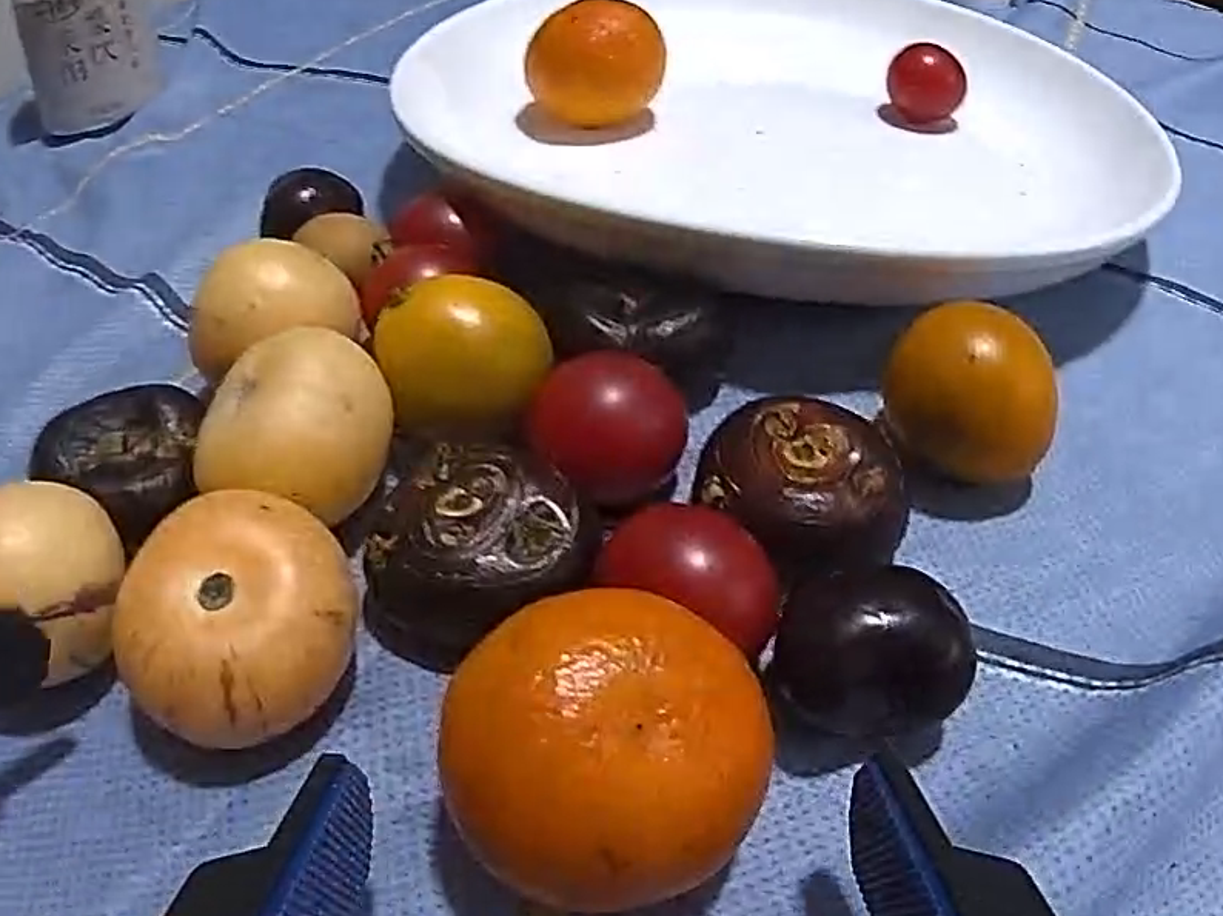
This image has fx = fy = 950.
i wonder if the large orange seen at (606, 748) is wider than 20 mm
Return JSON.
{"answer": true}
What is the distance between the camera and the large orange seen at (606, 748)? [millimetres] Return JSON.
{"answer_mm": 115}
